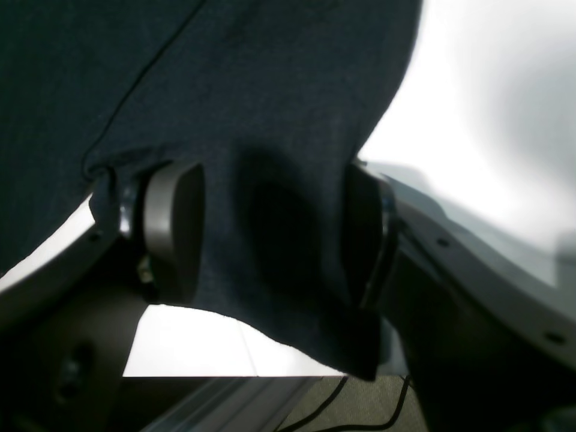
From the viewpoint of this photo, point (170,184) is 0.08 m away.
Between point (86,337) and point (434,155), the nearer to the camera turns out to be point (86,337).
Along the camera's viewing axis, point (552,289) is 0.11 m out.
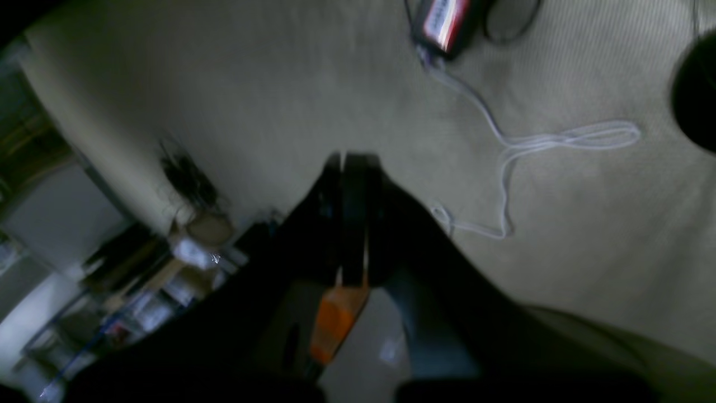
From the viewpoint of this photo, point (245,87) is 0.95 m away.
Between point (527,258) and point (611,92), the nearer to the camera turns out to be point (611,92).
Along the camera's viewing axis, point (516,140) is 0.62 m out.
